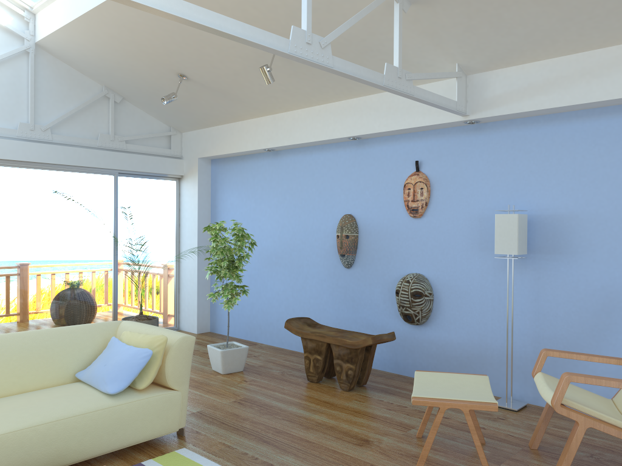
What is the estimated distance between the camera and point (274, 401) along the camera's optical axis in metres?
4.14

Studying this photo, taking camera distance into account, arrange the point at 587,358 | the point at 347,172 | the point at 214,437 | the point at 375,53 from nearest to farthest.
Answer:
the point at 587,358
the point at 214,437
the point at 375,53
the point at 347,172

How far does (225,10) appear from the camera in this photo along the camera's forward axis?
4265 mm

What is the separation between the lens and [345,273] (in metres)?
5.36

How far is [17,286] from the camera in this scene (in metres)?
5.55

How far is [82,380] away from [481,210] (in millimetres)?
3189

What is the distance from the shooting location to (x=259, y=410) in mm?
3930

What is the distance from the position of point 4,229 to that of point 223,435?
350cm

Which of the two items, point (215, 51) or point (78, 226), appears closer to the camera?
point (215, 51)

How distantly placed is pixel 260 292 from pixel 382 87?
11.1 ft

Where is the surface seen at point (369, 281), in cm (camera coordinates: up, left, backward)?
(-47, -56, -516)

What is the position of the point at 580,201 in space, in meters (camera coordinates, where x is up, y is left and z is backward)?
(0.23, -1.94, -3.88)

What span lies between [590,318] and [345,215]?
2.35 metres

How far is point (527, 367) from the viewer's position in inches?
163

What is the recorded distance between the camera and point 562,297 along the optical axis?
13.0 feet

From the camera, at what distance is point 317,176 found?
18.4 ft

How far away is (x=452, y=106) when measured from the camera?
13.4 feet

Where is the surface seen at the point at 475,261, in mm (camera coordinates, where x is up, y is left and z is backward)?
(-232, -1353, -4421)

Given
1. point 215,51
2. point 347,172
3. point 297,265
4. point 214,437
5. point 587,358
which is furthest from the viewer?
point 297,265

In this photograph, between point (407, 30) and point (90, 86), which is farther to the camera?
point (90, 86)

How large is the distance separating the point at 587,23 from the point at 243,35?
2.27 m

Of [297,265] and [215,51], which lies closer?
[215,51]

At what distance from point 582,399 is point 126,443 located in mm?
2580
